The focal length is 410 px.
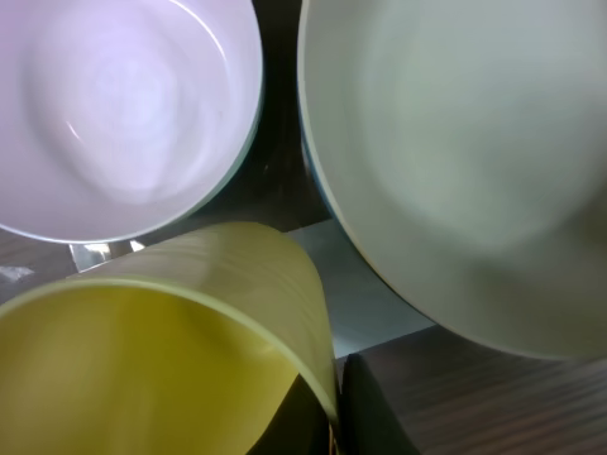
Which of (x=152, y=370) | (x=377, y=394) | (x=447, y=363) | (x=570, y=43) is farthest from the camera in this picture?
(x=447, y=363)

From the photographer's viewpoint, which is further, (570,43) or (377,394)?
(570,43)

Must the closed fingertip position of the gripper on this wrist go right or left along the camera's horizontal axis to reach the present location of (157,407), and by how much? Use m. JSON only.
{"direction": "left", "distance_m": 0.053}

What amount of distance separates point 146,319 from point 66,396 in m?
0.033

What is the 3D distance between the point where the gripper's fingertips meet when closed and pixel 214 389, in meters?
0.068

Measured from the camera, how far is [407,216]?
17.3 centimetres

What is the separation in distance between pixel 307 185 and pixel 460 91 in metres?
0.084

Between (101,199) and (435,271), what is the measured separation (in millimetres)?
140

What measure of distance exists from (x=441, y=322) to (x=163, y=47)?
6.22 inches

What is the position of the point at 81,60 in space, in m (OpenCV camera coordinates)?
(-0.092, -0.070, 0.179)

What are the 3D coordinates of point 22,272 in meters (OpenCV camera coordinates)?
(-0.139, 0.022, 0.214)

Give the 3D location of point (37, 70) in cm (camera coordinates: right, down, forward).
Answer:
(-10.8, -6.4, 17.6)

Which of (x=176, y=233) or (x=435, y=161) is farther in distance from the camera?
(x=176, y=233)

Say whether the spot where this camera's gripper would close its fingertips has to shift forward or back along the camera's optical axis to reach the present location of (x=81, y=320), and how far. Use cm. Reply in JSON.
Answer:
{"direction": "forward", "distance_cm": 2.5}

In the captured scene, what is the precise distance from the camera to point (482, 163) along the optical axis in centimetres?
18.2

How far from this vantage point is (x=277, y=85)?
20.0cm

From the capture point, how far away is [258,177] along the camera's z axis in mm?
206

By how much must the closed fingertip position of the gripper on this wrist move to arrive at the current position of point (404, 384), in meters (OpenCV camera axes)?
(0.047, 0.052, 0.124)

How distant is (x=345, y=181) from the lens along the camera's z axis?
0.484ft

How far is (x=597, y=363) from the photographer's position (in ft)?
0.719

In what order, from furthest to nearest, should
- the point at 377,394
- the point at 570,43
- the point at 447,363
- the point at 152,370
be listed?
the point at 447,363, the point at 570,43, the point at 152,370, the point at 377,394

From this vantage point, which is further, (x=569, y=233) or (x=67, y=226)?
(x=569, y=233)

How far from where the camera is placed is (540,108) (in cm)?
18.0

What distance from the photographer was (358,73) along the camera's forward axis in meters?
0.161

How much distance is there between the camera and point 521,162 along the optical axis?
7.17 inches

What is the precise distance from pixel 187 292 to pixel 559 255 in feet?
0.559

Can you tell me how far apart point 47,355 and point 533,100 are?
20.6cm
